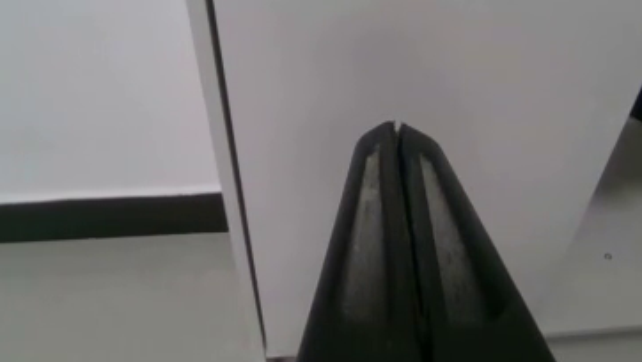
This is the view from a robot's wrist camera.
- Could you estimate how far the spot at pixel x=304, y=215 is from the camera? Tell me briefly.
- About 13.6 inches from the camera.
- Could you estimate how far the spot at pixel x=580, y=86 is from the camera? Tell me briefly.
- About 11.7 inches from the camera.
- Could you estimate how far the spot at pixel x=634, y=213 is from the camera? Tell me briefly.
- About 22.8 inches from the camera.
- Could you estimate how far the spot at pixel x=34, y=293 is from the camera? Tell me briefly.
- About 26.7 inches from the camera.
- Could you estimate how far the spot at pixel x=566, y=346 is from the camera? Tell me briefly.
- About 23.2 inches from the camera.
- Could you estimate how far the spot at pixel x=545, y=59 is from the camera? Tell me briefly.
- About 11.1 inches from the camera.
